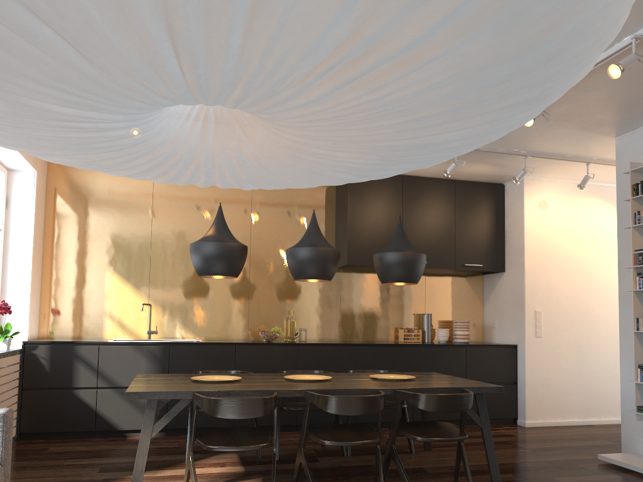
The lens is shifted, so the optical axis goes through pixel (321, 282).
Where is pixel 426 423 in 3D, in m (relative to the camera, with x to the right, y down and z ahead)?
(0.73, 0.98, 3.88)

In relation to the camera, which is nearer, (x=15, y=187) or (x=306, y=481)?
(x=306, y=481)

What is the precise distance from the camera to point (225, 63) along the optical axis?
0.74 meters

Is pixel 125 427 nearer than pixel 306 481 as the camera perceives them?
No

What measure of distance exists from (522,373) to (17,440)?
5081 millimetres

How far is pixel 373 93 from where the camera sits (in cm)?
84

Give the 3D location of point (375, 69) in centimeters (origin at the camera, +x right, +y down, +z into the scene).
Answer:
(8, -30, 79)

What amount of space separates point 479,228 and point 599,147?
1.61 metres

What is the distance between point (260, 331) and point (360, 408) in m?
2.60

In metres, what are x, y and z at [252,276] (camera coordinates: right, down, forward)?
(-0.78, -0.07, 6.24)

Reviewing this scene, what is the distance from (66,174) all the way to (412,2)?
5.91 m

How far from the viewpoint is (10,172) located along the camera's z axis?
17.2 ft

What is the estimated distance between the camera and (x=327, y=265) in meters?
4.01

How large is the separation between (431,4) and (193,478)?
3075mm

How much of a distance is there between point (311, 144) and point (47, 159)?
0.66 metres

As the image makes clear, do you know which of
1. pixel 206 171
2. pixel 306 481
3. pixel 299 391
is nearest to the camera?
pixel 206 171

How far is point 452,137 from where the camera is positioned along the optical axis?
1.09 m

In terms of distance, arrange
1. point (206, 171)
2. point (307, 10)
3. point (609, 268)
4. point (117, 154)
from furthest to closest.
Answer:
point (609, 268)
point (206, 171)
point (117, 154)
point (307, 10)

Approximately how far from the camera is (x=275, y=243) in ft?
20.8

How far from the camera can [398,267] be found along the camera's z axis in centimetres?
415

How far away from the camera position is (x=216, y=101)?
2.92ft

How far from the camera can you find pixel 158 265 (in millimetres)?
5991
